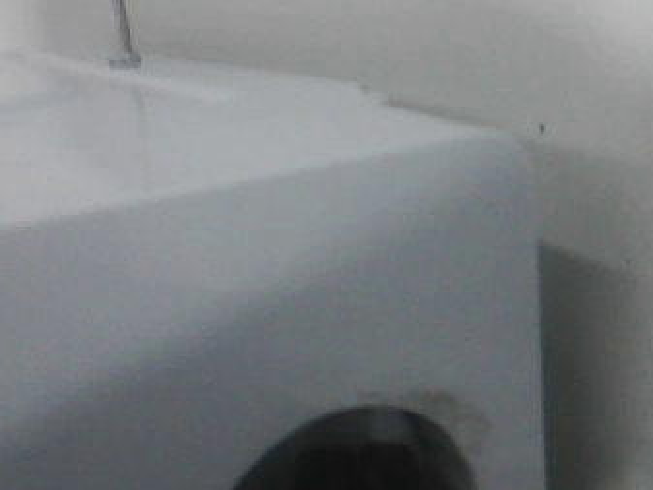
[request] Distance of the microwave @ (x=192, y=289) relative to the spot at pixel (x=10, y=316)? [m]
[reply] Roughly 0.017 m
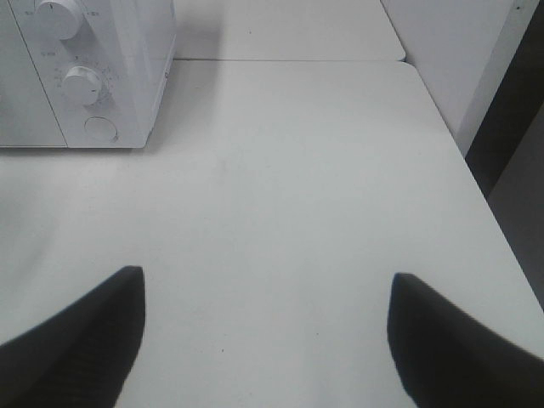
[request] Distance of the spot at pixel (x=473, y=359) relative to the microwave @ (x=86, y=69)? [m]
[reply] Roughly 0.443 m
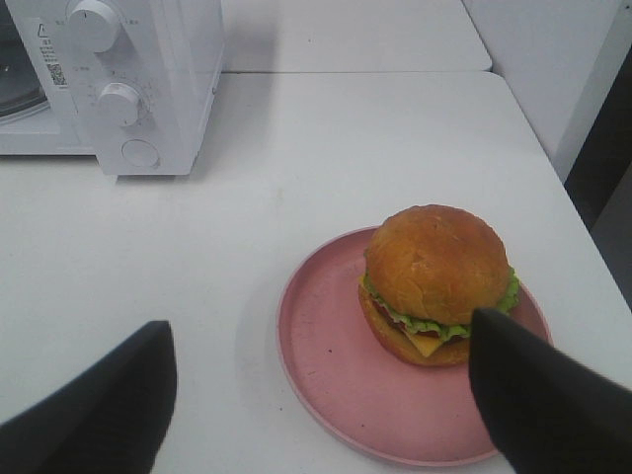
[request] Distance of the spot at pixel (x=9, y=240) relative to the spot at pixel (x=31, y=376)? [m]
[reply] Roughly 0.158 m
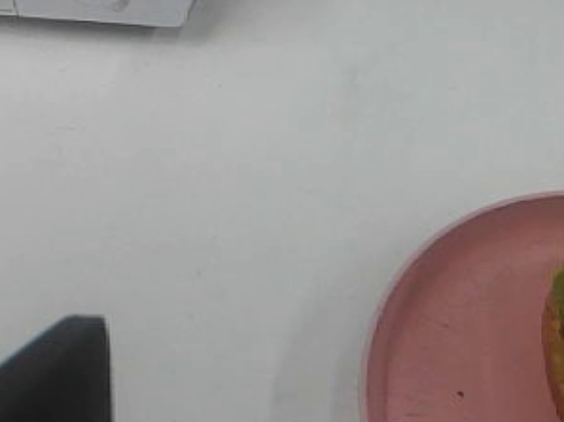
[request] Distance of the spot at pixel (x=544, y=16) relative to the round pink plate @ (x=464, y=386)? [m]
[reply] Roughly 0.253 m
